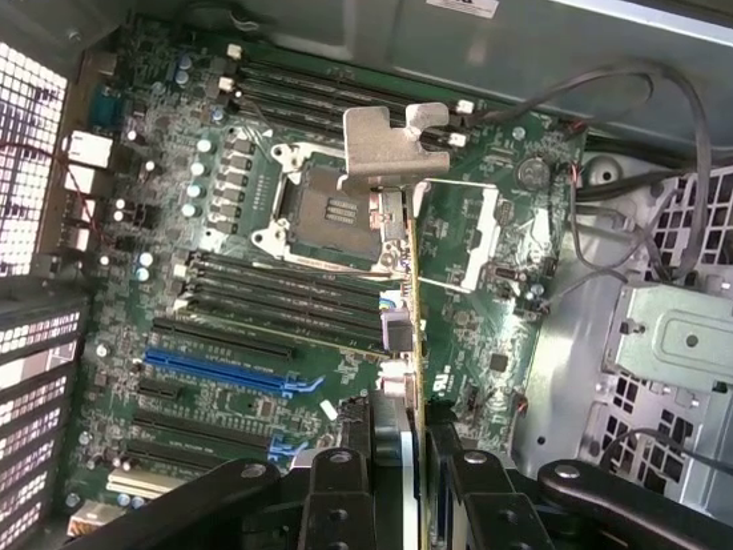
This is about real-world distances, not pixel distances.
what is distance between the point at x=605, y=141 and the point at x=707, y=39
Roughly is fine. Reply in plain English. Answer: In the real scene, the point at x=605, y=141 and the point at x=707, y=39 are separated by 16 cm, point to point.
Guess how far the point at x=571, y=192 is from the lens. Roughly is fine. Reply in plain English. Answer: The estimated depth of the point at x=571, y=192 from the camera is 32 cm.
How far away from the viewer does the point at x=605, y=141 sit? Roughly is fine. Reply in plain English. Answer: In this image, the depth of the point at x=605, y=141 is roughly 35 cm.
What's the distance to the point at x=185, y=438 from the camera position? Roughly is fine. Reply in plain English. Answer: The camera depth at the point at x=185, y=438 is 34 cm.
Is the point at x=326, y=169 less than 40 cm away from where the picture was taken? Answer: yes
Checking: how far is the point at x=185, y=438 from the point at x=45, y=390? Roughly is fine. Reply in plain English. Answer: The point at x=185, y=438 and the point at x=45, y=390 are 9 cm apart.
